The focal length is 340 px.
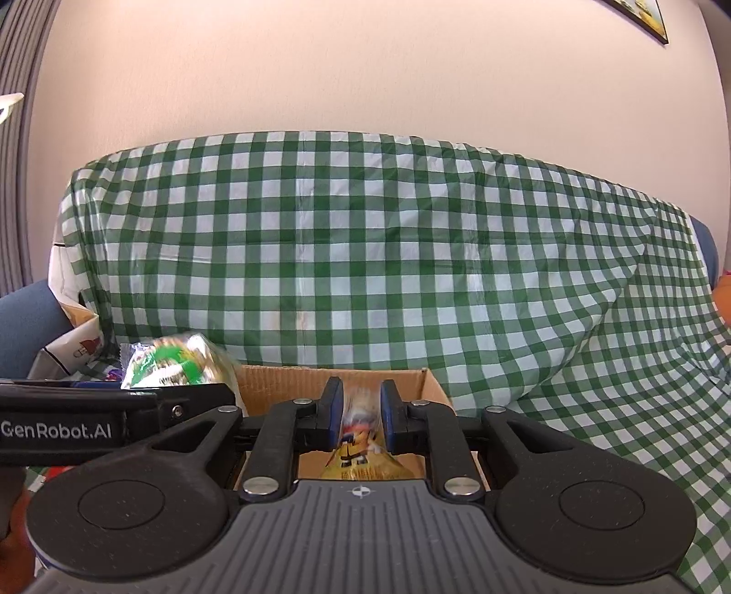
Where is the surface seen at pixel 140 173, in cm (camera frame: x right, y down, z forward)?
(-43.8, -26.3, 53.2)

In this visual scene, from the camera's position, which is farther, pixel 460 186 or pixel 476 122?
pixel 476 122

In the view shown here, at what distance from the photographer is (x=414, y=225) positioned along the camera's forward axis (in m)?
0.591

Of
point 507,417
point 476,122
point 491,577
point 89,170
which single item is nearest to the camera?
point 491,577

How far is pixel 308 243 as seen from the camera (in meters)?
0.580

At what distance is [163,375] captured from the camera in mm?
150

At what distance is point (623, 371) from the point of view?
0.560 m

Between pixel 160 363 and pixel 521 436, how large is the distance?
165 millimetres

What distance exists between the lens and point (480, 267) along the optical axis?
606 millimetres

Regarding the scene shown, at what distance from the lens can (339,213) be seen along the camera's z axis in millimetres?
577

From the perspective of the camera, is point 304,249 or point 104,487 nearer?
point 104,487

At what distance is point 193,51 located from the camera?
59.2 centimetres

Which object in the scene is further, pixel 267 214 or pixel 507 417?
pixel 267 214

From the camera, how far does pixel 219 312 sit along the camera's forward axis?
0.537 m

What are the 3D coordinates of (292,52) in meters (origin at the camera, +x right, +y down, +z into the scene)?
(-0.163, -0.597, 0.626)

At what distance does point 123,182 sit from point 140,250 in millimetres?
170

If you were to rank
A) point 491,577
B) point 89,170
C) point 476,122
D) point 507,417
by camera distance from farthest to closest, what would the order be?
point 476,122, point 89,170, point 507,417, point 491,577

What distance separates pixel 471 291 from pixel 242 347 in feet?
1.349

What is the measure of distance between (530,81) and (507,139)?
0.683 feet

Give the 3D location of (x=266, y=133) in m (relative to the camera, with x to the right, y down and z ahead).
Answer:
(-0.185, -0.334, 0.579)

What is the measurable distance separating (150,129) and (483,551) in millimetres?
932

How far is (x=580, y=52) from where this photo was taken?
659 mm

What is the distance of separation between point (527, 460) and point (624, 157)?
1.155m
